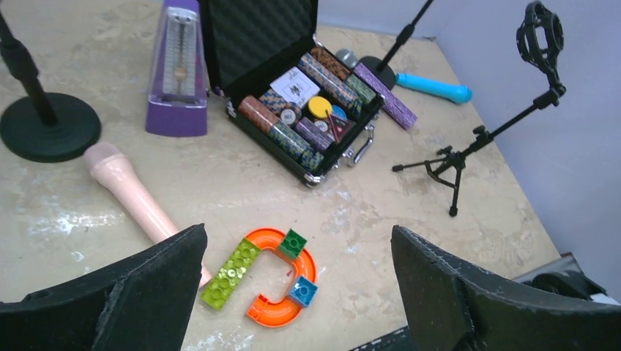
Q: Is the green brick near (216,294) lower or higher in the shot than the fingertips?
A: Lower
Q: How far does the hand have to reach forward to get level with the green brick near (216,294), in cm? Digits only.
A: 8
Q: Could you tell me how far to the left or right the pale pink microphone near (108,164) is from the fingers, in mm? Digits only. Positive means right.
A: -258
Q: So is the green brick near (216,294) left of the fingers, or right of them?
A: left
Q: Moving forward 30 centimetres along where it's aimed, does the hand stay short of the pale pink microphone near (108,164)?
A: No
